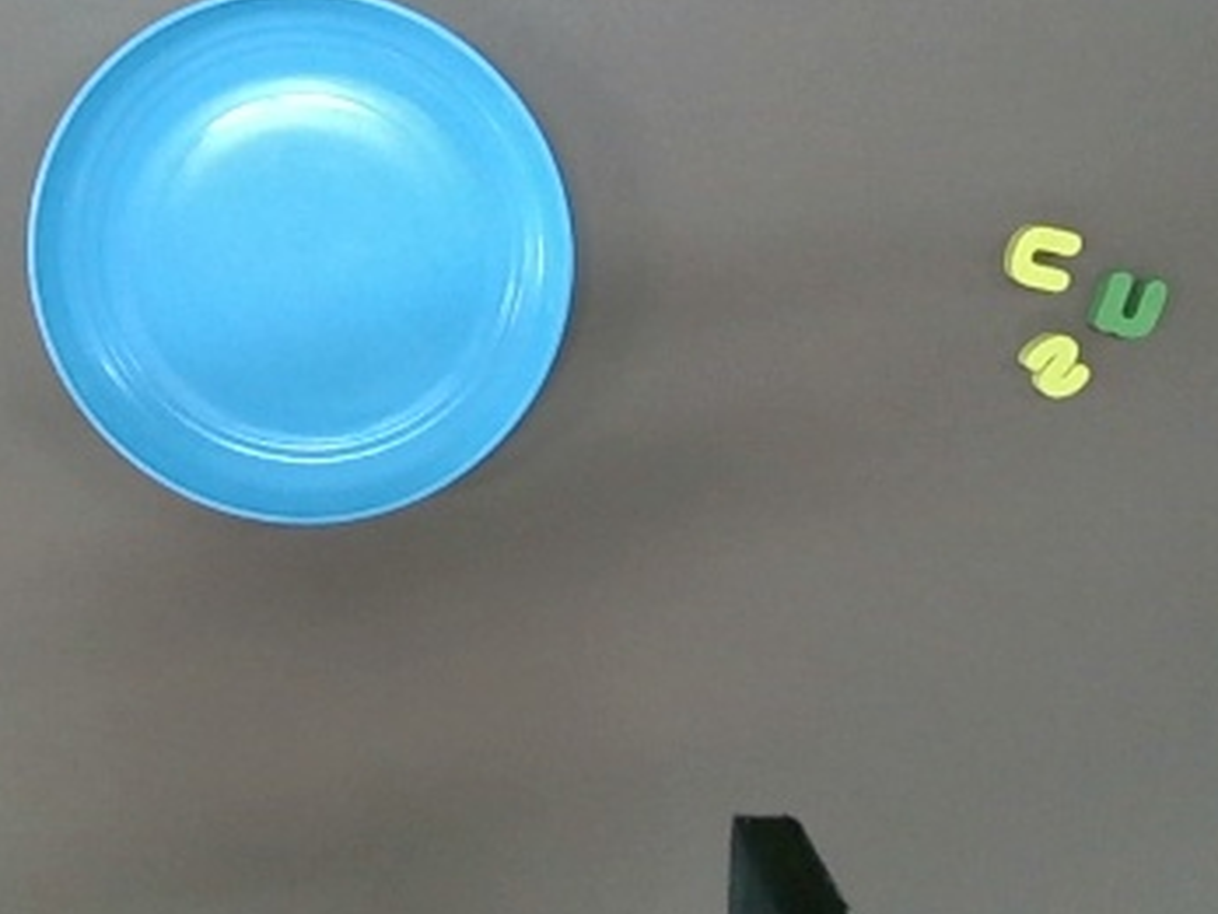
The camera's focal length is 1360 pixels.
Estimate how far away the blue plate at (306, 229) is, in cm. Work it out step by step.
True size ~ 19.6 cm
Edge pixels: (109, 62), (492, 445)
Size in pixels = sqrt((492 - 109)**2 + (445 - 62)**2) = 542 px
Distance = focal length * true size / size in pixels = 1360 * 19.6 / 542 = 49.2 cm
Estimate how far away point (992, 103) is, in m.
0.503
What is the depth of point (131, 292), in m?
0.513
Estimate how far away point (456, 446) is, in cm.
51.0
